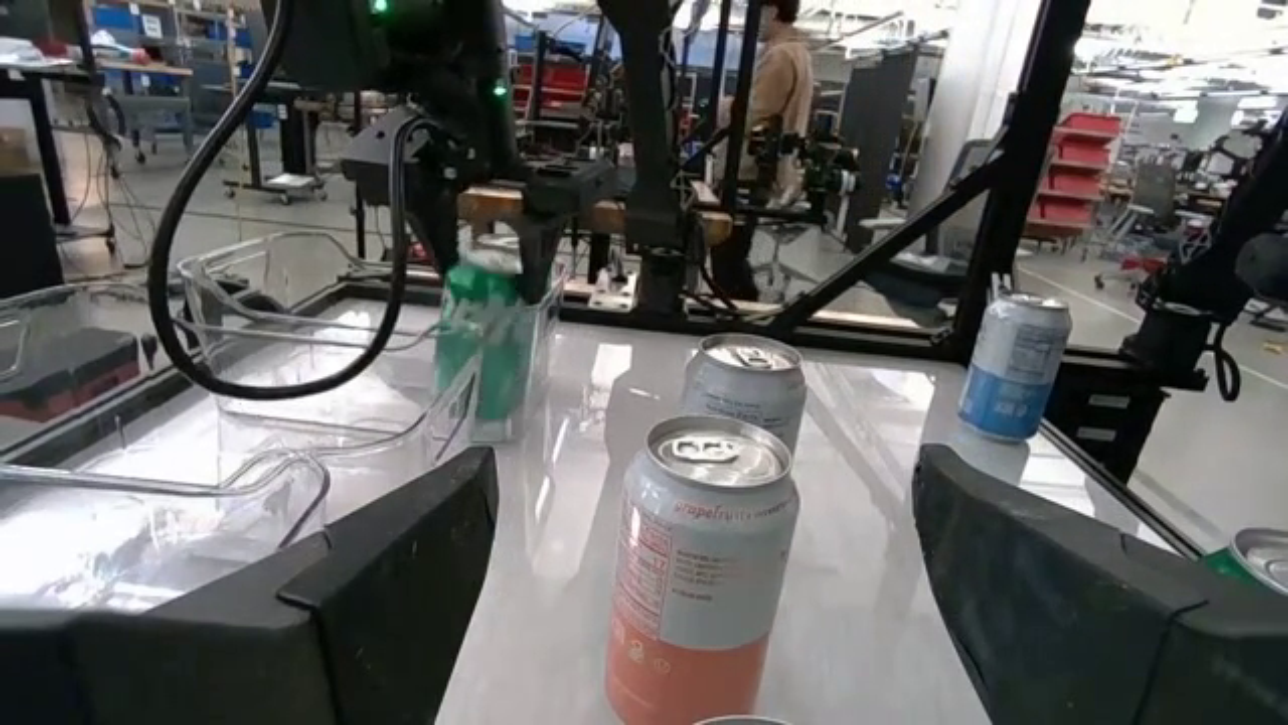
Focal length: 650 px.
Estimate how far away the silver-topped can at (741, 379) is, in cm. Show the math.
Physical size ≈ 6.2 cm
Opposite edges: (691, 362), (803, 402)
Apparent size = √((803 − 691)² + (402 − 362)²) = 119 px
Depth = focal length × physical size ÷ apparent size = 650 × 6.2 ÷ 119 = 33.9 cm
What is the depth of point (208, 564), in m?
0.334
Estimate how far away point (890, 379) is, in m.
0.688
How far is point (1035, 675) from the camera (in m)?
0.076
